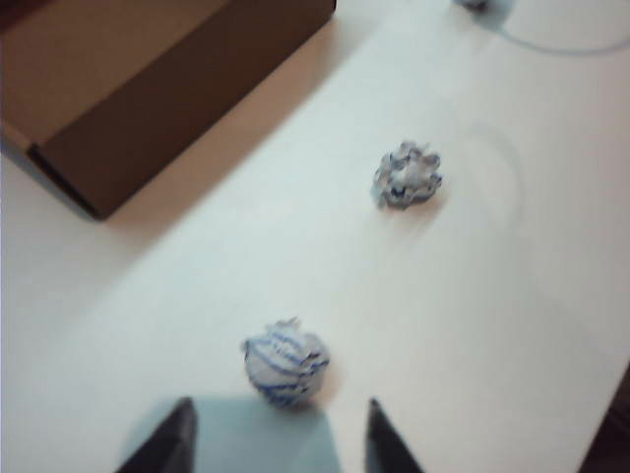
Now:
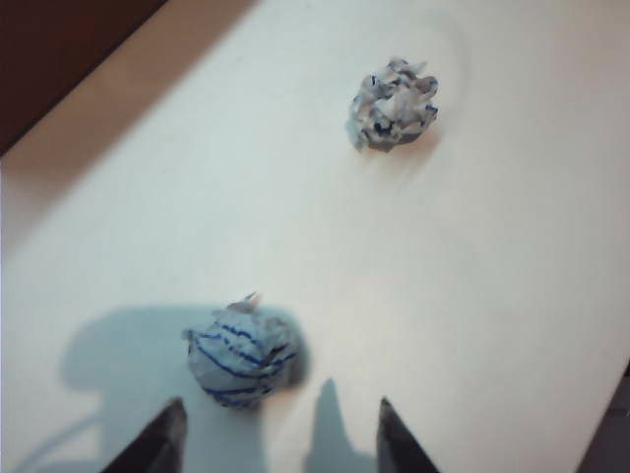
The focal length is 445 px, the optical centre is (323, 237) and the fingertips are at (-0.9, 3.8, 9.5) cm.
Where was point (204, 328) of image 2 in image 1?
[258, 337]
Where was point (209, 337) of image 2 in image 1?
[262, 342]
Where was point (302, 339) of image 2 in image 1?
[334, 357]
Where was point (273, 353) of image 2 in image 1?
[310, 357]
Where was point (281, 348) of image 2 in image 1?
[316, 354]
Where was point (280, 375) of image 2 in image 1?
[315, 378]
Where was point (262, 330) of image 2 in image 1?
[302, 339]
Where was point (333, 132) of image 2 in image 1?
[359, 196]
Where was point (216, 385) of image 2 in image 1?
[266, 381]
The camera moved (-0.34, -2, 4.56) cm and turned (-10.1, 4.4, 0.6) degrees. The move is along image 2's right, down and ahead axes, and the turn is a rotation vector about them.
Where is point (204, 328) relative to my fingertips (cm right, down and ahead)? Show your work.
Match in image 1: (258, 337)
Lens distortion: small
Corrected for the turn = (258, 337) rotated by (10.1, -4.4, -0.6) degrees = (225, 259)
Shift in y = 259 - 328 = -69 px
Pixels from centre = 259 - 237 = 22 px
Depth = (focal length * move down - pixels from centre * move ahead) / shift = (445 * (-2) - 22 * 4.56) / (-69) = (-890 - 100.32) / (-69) = -990.32 / (-69) = 14.4 cm
Right of the camera = (x - centre x) * depth / focal length = (204 - 323) * 14.4 / 445 = -3.9 cm
Down from the camera = (y - centre y) * depth / focal length = (328 - 237) * 14.4 / 445 = 2.9 cm
Offset = (right, down, depth) - fingertips = (-3.9, 2.9, 14.4) - (-0.9, 3.8, 9.5) = (-3.0, -0.9, 4.9) cm
Would closing now pinch that exact spot? no
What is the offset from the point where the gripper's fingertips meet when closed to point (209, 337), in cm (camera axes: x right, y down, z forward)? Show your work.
Match in image 1: (262, 342)
Lens distortion: small
Corrected for the turn = (262, 342) rotated by (10.1, -4.4, -0.6) degrees = (229, 263)
Shift in y = 263 - 337 = -74 px
Pixels from centre = 263 - 237 = 26 px
Depth = (focal length * move down - pixels from centre * move ahead) / shift = (445 * (-2) - 26 * 4.56) / (-74) = (-890 - 118.56) / (-74) = -1008.56 / (-74) = 13.6 cm
Right of the camera = (x - centre x) * depth / focal length = (209 - 323) * 13.6 / 445 = -3.5 cm
Down from the camera = (y - centre y) * depth / focal length = (337 - 237) * 13.6 / 445 = 3.1 cm
Offset = (right, down, depth) - fingertips = (-3.5, 3.1, 13.6) - (-0.9, 3.8, 9.5) = (-2.6, -0.7, 4.1) cm
Would closing now pinch that exact spot? no
